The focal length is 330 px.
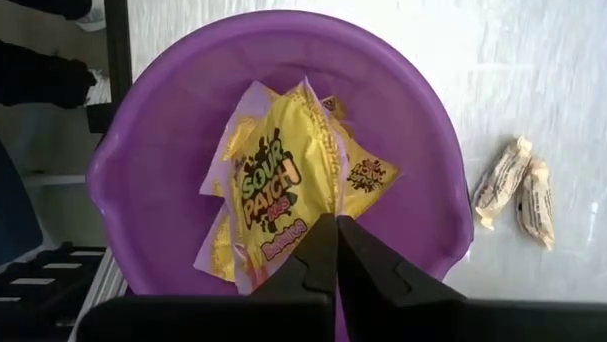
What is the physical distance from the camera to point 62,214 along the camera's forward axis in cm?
104.7

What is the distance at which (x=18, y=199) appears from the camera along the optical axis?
76.3cm

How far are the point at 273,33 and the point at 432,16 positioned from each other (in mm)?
183

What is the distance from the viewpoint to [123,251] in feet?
0.495

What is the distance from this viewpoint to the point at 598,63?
0.261 metres

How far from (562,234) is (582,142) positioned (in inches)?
3.20

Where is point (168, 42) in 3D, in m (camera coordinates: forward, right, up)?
(0.273, -0.113, 0.108)

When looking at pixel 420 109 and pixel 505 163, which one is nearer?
pixel 420 109

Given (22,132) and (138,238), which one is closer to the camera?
(138,238)

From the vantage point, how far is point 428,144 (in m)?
0.150

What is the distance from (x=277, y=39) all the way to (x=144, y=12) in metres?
0.189

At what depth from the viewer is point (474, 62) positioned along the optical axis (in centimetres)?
26.5

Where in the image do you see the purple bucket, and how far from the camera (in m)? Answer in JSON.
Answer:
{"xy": [167, 100], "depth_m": 0.155}

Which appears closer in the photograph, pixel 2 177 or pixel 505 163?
pixel 505 163

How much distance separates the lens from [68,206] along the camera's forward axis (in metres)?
1.046

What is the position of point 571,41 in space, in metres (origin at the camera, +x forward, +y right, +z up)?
(0.260, 0.220, 0.106)

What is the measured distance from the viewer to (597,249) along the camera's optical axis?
27.9cm

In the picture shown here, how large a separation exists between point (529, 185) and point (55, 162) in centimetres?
123.6
